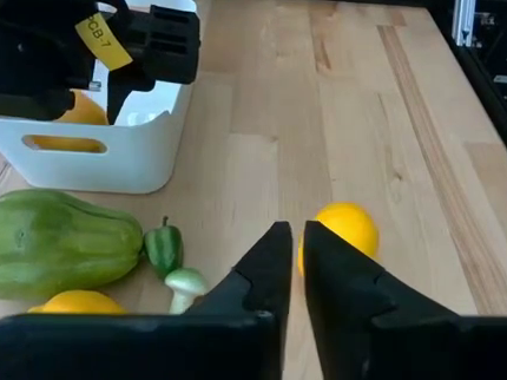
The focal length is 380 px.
**Side of the fruit at pixel (52, 244) with respect to the end effector: left or right?
a. right
b. left**
b

**Does the end effector need a leftward or rightward shift to align with the small green pepper at pixel (164, 250)?
a. right
b. left**
b

**What's the approach-axis offset to the fruit at pixel (52, 244) from the fingertips?
a. 100 mm
b. 14 mm
c. 51 mm
d. 26 mm**
a

**How deep is the small green pepper at pixel (164, 250) relative to the fingertips, in the gripper's pointing direction?
a. 127 mm
b. 271 mm**
a

